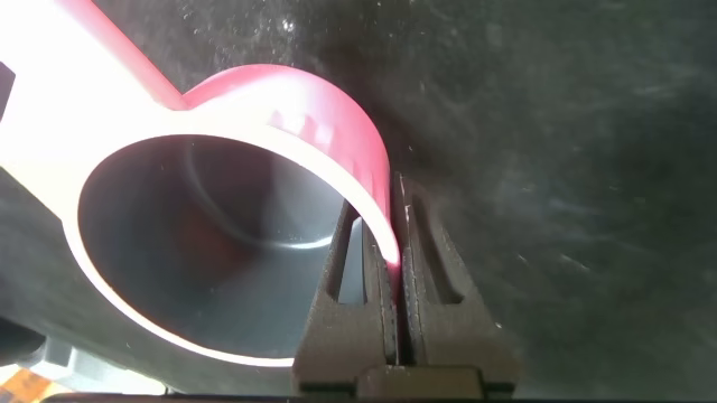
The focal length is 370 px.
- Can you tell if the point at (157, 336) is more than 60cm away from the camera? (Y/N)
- N
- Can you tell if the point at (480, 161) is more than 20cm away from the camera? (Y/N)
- N
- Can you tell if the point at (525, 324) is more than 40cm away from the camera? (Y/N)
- N
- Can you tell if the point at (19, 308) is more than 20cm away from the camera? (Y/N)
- Y
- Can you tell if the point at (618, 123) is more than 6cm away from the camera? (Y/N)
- Y
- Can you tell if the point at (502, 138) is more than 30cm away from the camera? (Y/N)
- N
